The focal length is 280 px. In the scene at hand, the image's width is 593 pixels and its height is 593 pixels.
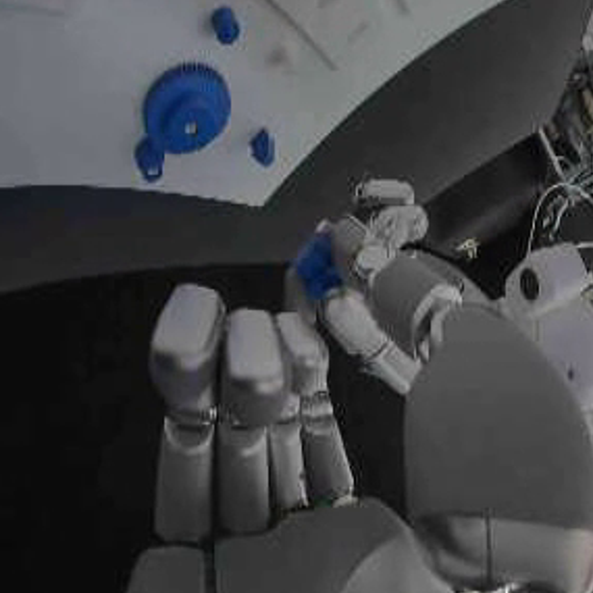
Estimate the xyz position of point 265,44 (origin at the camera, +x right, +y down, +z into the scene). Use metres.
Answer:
(-0.027, -0.137, 0.168)

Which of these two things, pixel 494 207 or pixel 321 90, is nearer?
pixel 321 90

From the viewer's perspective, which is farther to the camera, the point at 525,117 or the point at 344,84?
the point at 525,117

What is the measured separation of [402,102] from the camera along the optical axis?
0.918 feet

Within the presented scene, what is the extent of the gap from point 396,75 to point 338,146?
0.326ft

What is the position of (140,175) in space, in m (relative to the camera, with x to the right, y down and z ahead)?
(-0.132, -0.082, 0.215)

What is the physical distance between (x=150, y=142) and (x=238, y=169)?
100mm

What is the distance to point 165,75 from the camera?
0.514 ft

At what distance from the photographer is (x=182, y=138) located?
0.183 meters

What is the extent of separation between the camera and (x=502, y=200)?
1.066 m

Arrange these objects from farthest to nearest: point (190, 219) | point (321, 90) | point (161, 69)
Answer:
point (190, 219)
point (321, 90)
point (161, 69)

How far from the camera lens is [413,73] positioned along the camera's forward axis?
0.240m

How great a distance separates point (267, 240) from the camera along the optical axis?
1.543 feet

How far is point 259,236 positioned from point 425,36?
31.6 cm

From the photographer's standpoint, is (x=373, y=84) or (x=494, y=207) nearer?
(x=373, y=84)

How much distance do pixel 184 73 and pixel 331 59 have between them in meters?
0.108

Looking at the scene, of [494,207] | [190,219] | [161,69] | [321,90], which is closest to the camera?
[161,69]

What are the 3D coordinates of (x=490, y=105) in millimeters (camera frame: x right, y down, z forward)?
(271, -242, 319)

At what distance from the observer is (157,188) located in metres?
0.239

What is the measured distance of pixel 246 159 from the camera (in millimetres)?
266

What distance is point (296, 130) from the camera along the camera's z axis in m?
0.259

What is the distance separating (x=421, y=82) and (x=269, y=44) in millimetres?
179

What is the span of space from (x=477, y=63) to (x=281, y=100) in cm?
22.6
